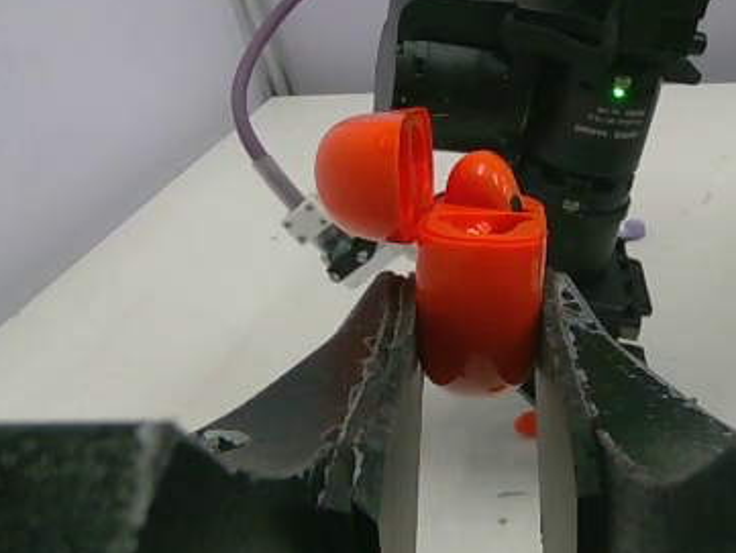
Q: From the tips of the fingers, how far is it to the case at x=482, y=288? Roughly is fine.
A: Close to 0.03 metres.
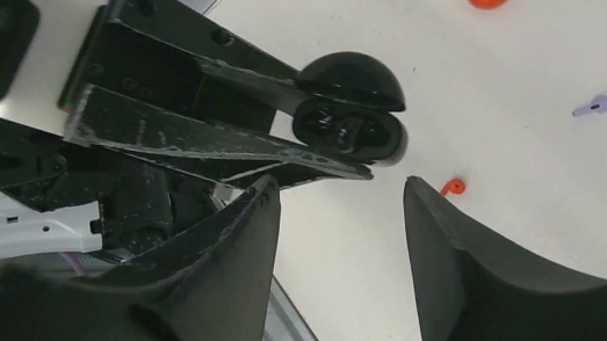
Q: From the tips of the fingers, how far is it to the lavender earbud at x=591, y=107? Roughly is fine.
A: Close to 0.36 metres.
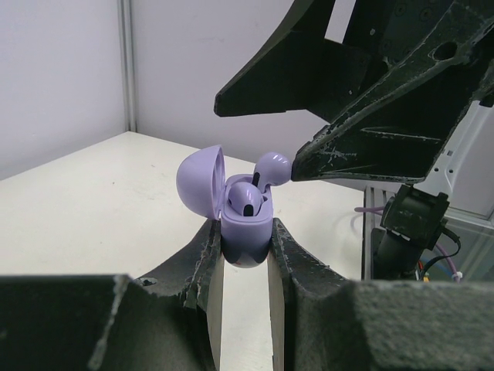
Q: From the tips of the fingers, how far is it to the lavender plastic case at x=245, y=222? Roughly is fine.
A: Close to 0.04 metres.
